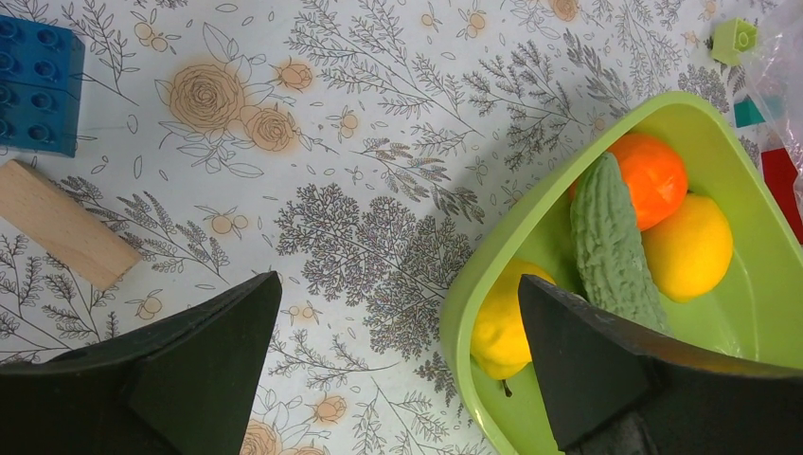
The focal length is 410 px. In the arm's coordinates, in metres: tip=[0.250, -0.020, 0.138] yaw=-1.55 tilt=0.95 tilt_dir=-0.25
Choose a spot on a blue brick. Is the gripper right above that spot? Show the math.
Blue brick: pixel (37, 108)
Spot straight below the gripper: (330, 264)
Error right in the image: about -0.150 m
Error up in the image: about 0.081 m
Image right, in the arm's axes = (cos(yaw), sin(yaw)) = (cos(-1.55), sin(-1.55)) = (0.021, -1.000)
Image up, in the arm's axes = (-sin(yaw), cos(yaw)) = (1.000, 0.021)
Move = error right * image right + error up * image up = -0.150 * (0.021, -1.000) + 0.081 * (1.000, 0.021) = (0.078, 0.152) m
Target = tip + move = (0.250, -0.020) + (0.078, 0.152) = (0.328, 0.132) m
Length of the move = sqrt(0.078^2 + 0.152^2) = 0.171 m
Lined up (within 0.02 m)? 0.171 >= 0.02, so no
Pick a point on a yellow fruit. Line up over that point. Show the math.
Yellow fruit: pixel (500, 348)
Spot straight below the gripper: (330, 264)
Error right in the image: about 0.091 m
Error up in the image: about -0.049 m
Image right, in the arm's axes = (cos(yaw), sin(yaw)) = (cos(-1.55), sin(-1.55)) = (0.021, -1.000)
Image up, in the arm's axes = (-sin(yaw), cos(yaw)) = (1.000, 0.021)
Move = error right * image right + error up * image up = 0.091 * (0.021, -1.000) + (-0.049) * (1.000, 0.021) = (-0.047, -0.092) m
Target = tip + move = (0.250, -0.020) + (-0.047, -0.092) = (0.203, -0.112) m
Length of the move = sqrt((-0.047)^2 + (-0.092)^2) = 0.103 m
Lined up before the move (within 0.02 m)? 0.103 >= 0.02, so no
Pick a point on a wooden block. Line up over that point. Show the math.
Wooden block: pixel (37, 208)
Spot straight below the gripper: (330, 264)
Error right in the image: about -0.153 m
Error up in the image: about 0.032 m
Image right, in the arm's axes = (cos(yaw), sin(yaw)) = (cos(-1.55), sin(-1.55)) = (0.021, -1.000)
Image up, in the arm's axes = (-sin(yaw), cos(yaw)) = (1.000, 0.021)
Move = error right * image right + error up * image up = -0.153 * (0.021, -1.000) + 0.032 * (1.000, 0.021) = (0.029, 0.154) m
Target = tip + move = (0.250, -0.020) + (0.029, 0.154) = (0.279, 0.134) m
Length of the move = sqrt(0.029^2 + 0.154^2) = 0.157 m
Lined up before the move (within 0.02 m)? 0.157 >= 0.02, so no
